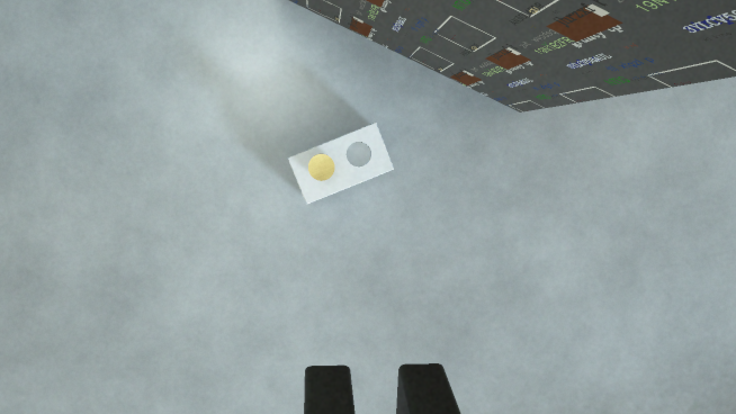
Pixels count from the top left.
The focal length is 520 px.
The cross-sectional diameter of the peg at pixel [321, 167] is 17 mm.
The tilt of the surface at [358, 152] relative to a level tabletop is 0 degrees.
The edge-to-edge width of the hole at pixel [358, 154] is 17 mm.
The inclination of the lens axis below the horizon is 81 degrees.
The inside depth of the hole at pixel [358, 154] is 8 mm.
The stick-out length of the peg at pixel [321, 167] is 21 mm.
